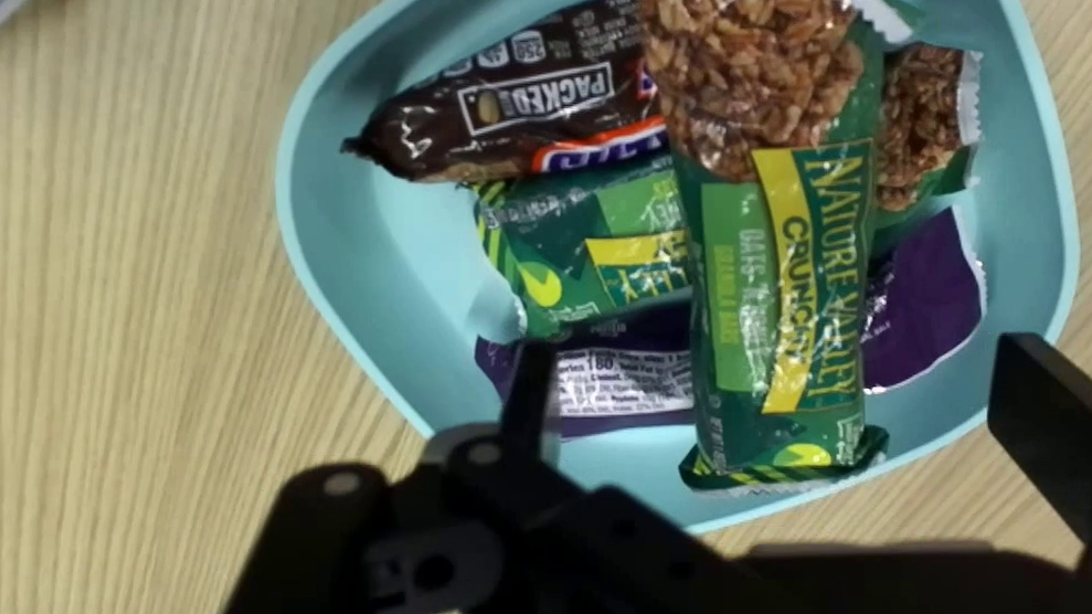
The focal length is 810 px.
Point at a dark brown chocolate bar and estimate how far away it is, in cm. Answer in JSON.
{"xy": [541, 88], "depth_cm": 19.8}
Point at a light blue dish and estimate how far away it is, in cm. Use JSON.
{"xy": [357, 222], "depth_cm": 22.3}
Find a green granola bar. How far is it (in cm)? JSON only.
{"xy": [772, 256], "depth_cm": 18.4}
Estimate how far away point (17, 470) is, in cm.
29.1
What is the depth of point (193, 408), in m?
0.275
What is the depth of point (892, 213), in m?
0.221
